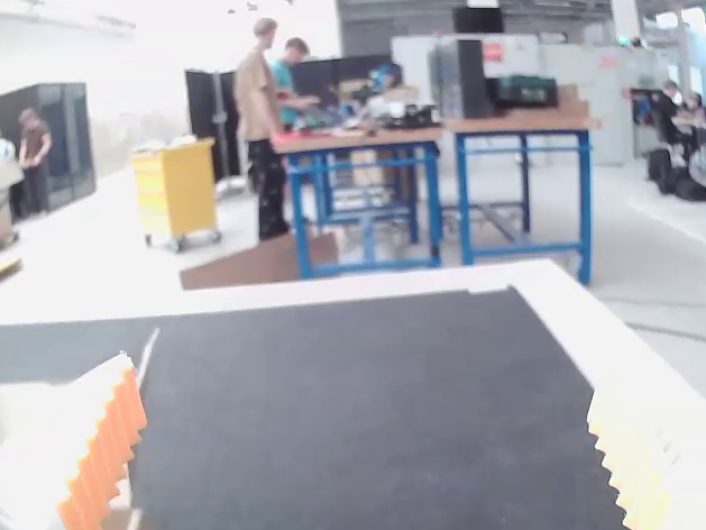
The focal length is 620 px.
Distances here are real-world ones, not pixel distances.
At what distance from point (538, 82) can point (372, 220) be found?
1696mm

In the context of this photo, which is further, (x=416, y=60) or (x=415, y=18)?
(x=415, y=18)

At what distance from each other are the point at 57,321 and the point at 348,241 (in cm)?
348.3

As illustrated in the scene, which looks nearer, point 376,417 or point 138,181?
point 376,417

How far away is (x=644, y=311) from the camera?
2901mm

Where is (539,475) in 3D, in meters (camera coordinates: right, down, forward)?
(0.160, 0.180, 0.484)

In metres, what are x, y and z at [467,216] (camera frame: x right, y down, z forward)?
(0.610, -0.262, 3.265)

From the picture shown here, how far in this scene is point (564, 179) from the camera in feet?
20.83

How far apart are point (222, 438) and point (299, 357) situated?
214 millimetres

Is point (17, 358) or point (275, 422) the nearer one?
point (275, 422)

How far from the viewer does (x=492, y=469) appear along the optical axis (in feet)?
1.65

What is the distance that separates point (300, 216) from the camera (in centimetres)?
310.7

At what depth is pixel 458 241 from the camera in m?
4.24

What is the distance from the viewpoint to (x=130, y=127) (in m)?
8.44

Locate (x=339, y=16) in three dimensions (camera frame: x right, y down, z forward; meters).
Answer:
(-0.204, -3.645, 8.385)

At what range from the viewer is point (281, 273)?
10.972 feet

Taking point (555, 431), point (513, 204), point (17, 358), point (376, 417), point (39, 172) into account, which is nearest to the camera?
point (555, 431)

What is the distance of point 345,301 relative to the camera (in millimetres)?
1013

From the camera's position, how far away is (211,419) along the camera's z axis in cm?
64.2

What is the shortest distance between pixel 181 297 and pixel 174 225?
392.7 cm

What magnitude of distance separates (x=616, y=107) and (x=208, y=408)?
8288 mm

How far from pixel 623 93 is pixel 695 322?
5975 mm

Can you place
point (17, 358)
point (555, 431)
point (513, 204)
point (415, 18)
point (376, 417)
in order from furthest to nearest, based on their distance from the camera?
1. point (415, 18)
2. point (513, 204)
3. point (17, 358)
4. point (376, 417)
5. point (555, 431)
